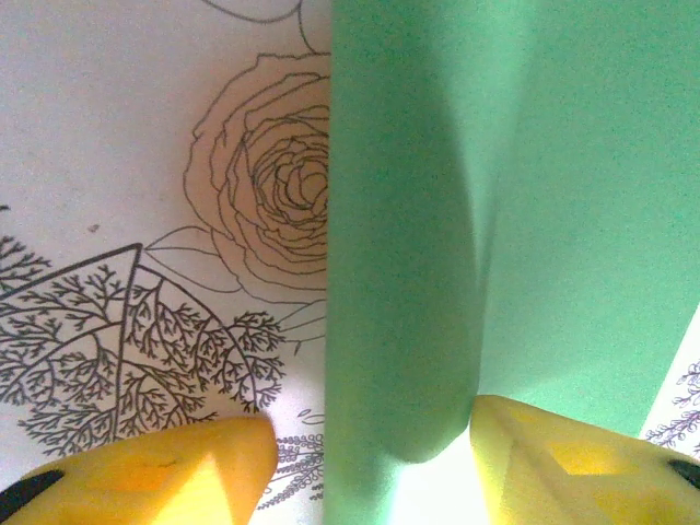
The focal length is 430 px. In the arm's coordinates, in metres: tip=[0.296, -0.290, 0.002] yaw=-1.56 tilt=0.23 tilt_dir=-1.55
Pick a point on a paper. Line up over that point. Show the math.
Paper: at (492, 197)
Spot straight below the gripper: (361, 419)
Error right in the picture ≈ 0.024 m
Error up in the picture ≈ 0.049 m
Picture right, in the arm's axes = (cos(yaw), sin(yaw)) = (cos(-1.56), sin(-1.56)) = (0.011, -1.000)
Picture up, in the arm's axes = (-sin(yaw), cos(yaw)) = (1.000, 0.011)
Move = error right × picture right + error up × picture up = 0.024 × (0.011, -1.000) + 0.049 × (1.000, 0.011) = (0.049, -0.023) m
Target = tip + move = (0.296, -0.290) + (0.049, -0.023) = (0.345, -0.313) m
Length of the move = √(0.049² + (-0.023)²) = 0.054 m
Lined up before moving (within 0.02 m)? 0.054 ≥ 0.02, so no
